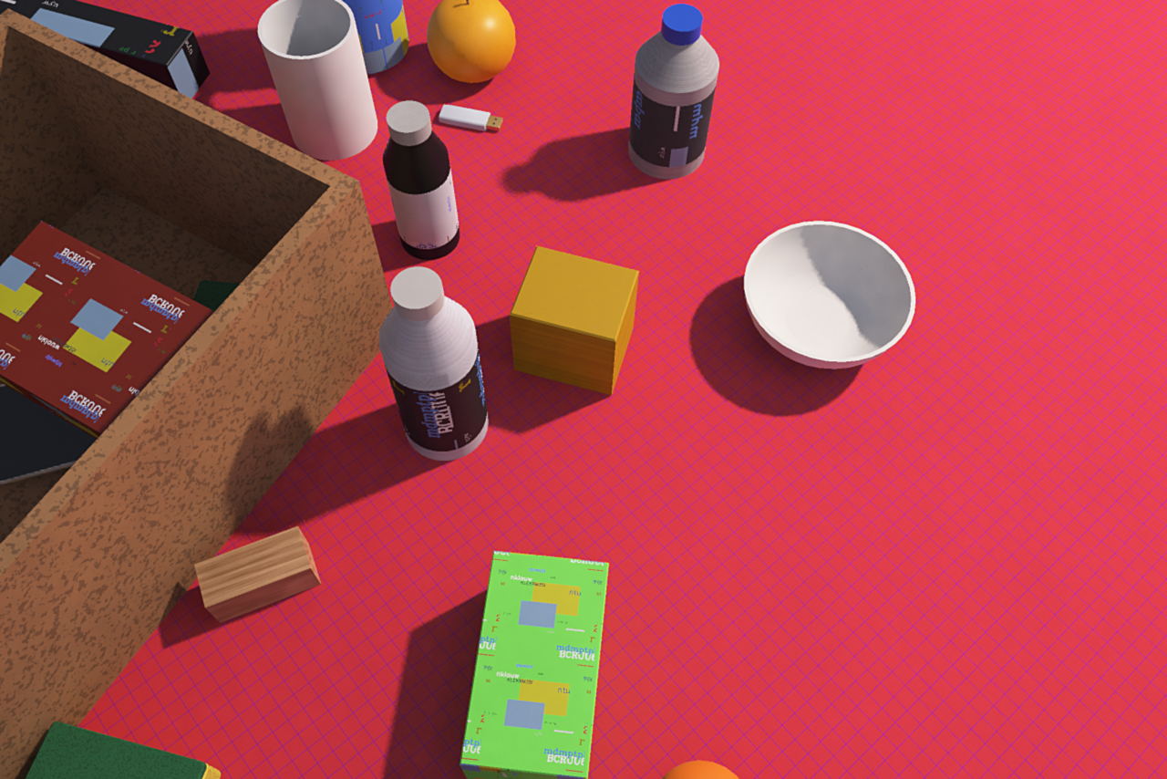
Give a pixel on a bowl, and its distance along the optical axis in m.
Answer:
(828, 294), 0.800 m

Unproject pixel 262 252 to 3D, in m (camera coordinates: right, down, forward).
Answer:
(-0.244, -0.104, 0.775)

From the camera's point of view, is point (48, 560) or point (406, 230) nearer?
point (48, 560)

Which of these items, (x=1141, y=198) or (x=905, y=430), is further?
(x=1141, y=198)

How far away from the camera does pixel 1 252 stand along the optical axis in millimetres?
782

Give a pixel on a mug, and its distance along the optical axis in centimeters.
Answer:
[321, 81], 79.1 centimeters

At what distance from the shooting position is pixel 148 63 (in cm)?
85.7

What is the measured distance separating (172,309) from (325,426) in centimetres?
14.3

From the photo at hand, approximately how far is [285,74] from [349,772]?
51.1cm

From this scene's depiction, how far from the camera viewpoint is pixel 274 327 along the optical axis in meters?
0.628

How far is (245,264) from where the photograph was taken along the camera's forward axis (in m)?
0.808

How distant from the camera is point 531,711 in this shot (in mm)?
584

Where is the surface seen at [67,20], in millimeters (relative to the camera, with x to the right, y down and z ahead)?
(-443, -316, 875)

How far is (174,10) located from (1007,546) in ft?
2.806

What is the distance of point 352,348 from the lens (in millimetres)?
732

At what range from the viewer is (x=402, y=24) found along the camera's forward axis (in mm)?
896

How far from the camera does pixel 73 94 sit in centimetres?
73.1

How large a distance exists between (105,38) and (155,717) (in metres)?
0.567

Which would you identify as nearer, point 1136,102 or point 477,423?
point 477,423
